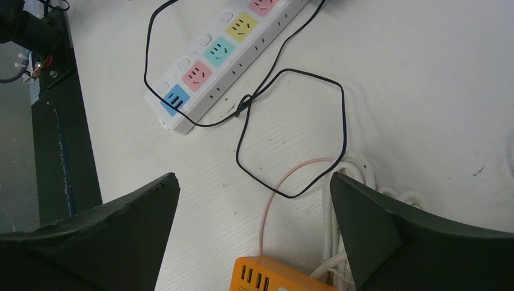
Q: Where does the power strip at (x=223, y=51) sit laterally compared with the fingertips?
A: Should be 39 mm to the left.
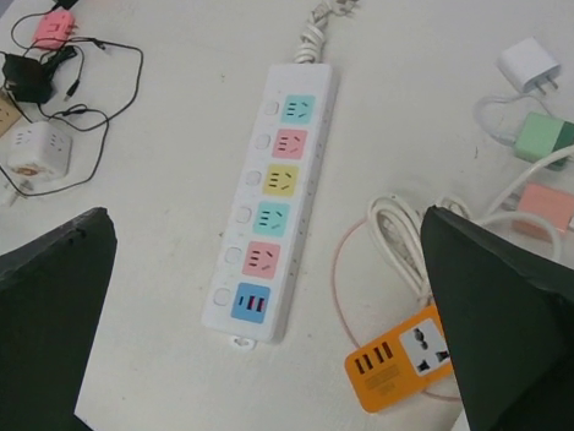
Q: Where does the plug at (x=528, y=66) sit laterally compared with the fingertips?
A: Should be 246 mm to the right.
